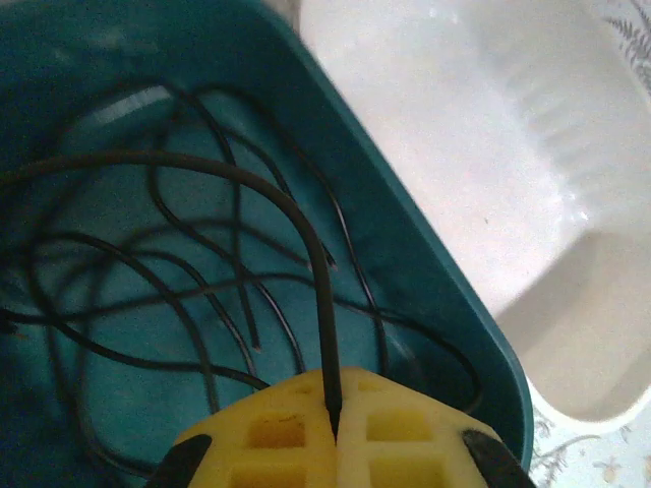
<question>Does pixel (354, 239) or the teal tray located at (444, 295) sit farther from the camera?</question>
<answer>pixel (354, 239)</answer>
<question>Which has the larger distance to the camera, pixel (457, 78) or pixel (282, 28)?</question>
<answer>pixel (457, 78)</answer>
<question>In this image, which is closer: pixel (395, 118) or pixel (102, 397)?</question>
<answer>pixel (102, 397)</answer>
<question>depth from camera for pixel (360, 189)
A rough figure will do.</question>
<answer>about 17 centimeters</answer>
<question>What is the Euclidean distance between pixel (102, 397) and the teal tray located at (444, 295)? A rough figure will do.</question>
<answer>about 15 centimeters</answer>
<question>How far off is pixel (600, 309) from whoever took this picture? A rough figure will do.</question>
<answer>about 25 centimeters</answer>
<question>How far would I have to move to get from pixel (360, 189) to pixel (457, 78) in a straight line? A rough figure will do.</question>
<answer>about 14 centimeters</answer>
